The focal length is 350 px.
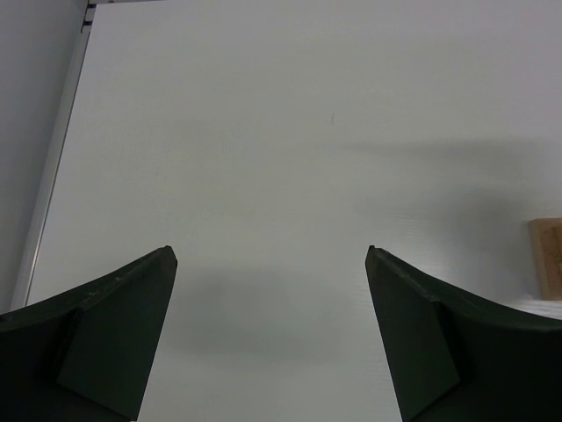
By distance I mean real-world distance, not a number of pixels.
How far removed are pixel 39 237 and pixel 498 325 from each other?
1.592ft

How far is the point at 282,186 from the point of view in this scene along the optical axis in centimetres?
37.7

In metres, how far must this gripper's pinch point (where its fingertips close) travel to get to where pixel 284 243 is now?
0.214

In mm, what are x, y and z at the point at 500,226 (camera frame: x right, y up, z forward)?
(212, -15, 333)

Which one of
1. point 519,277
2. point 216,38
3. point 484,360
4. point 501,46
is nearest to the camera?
point 484,360

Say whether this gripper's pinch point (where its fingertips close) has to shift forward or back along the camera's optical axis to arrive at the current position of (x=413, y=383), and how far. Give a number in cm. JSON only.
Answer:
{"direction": "back", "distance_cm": 5.3}

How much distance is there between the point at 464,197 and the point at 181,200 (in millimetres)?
303

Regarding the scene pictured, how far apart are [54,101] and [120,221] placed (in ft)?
0.739

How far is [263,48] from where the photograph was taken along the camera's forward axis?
16.64 inches

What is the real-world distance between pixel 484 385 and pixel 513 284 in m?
0.315

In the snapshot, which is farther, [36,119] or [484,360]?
[36,119]

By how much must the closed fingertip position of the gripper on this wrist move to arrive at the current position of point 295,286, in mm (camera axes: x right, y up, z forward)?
(18, -57, 201)

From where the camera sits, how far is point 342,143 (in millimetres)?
378

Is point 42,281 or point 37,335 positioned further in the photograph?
point 42,281

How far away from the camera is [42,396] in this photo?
69 mm

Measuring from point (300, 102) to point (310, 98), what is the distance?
12 mm

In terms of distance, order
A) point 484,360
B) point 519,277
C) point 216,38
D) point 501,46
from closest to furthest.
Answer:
point 484,360 → point 519,277 → point 501,46 → point 216,38

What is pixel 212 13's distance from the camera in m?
0.448

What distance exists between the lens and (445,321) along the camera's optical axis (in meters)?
0.076

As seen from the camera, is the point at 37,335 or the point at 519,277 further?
the point at 519,277

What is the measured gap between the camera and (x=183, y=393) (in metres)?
0.343

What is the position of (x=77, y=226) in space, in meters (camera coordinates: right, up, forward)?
(-0.246, -0.018, 0.407)

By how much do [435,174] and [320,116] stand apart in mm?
139

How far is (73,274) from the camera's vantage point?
39.2 centimetres

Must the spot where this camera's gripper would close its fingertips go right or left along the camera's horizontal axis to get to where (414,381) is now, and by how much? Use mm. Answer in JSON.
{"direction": "right", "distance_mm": 43}

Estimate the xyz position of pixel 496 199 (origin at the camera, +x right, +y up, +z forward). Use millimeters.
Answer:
(211, 12, 340)

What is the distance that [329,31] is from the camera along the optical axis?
41.3 centimetres
